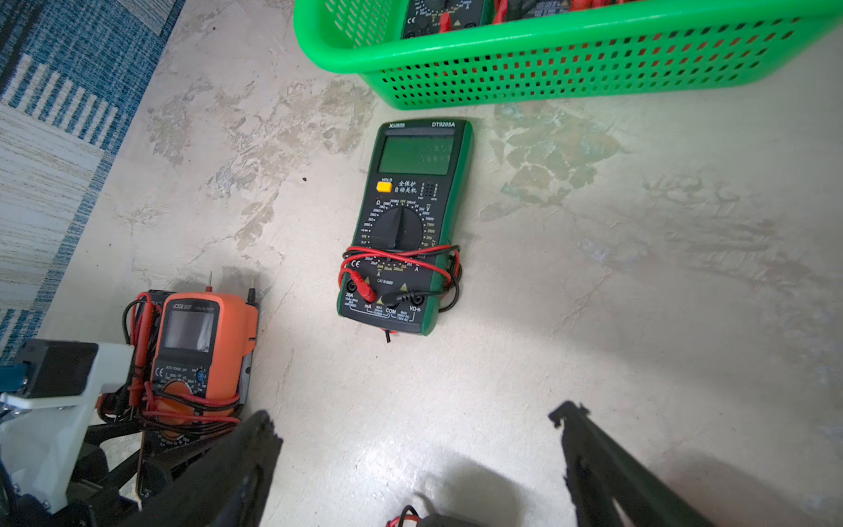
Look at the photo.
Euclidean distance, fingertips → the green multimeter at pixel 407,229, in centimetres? ~16 cm
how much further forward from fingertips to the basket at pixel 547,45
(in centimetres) ~14 cm
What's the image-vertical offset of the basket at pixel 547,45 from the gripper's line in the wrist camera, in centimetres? 12 cm up
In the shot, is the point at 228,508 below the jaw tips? Yes
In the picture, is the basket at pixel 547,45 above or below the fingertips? Above
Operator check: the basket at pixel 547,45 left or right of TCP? Right
